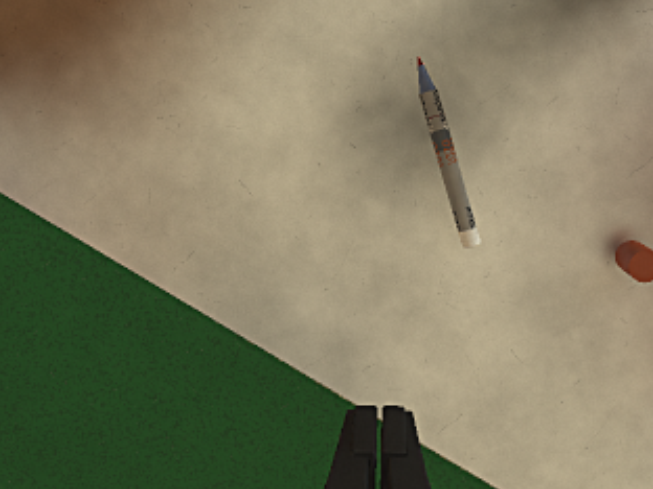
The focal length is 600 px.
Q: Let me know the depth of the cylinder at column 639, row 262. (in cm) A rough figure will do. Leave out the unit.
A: 36
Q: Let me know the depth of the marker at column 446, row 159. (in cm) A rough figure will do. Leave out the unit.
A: 37
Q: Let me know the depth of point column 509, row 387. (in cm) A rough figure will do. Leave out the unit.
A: 42
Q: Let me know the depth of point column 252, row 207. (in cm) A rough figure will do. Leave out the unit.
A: 41
